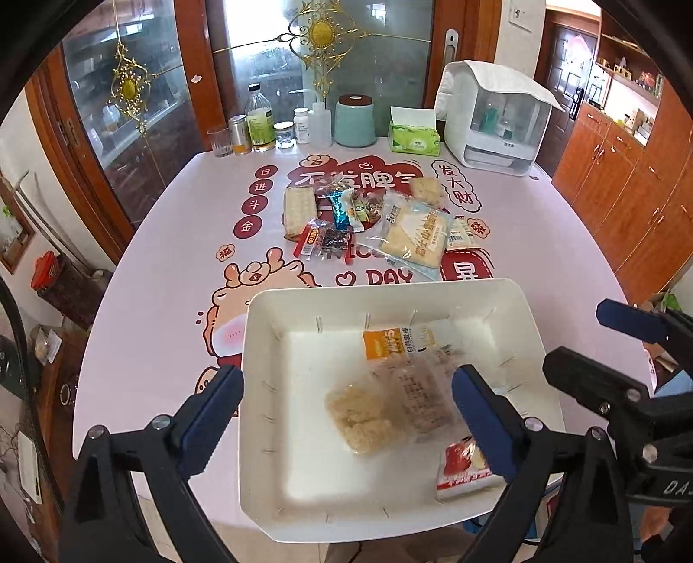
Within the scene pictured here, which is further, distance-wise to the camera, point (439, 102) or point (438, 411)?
point (439, 102)

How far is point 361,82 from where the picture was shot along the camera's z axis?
1.863 feet

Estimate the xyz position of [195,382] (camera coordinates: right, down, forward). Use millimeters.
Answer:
(-193, 115, 293)

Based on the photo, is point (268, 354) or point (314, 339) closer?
point (268, 354)

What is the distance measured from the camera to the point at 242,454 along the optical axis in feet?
0.589

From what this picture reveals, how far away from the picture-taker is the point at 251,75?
514 millimetres

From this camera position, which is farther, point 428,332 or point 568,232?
point 568,232

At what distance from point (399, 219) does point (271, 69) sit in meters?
0.578

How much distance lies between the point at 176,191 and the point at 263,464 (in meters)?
0.643

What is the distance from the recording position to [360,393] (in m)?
0.261

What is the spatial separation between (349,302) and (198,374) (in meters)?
0.219

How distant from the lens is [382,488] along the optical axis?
22.7 cm

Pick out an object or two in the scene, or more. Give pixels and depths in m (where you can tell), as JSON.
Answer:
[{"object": "rice-cake pack", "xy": [361, 411], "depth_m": 0.251}, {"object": "teal canister", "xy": [355, 118], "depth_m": 0.560}, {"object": "green tissue box", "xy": [413, 138], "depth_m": 0.576}, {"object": "clear biscuit pack", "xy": [427, 396]}, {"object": "white cabinet box", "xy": [494, 116], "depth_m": 0.467}, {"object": "white tray", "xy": [269, 389], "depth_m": 0.277}]

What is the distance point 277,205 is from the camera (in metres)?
0.485

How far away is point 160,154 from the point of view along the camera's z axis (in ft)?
4.275

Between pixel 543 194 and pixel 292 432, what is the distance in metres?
0.805

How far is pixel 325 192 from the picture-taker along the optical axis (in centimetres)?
46.6

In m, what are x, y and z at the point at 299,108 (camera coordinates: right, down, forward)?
(-0.130, -0.524, 0.615)
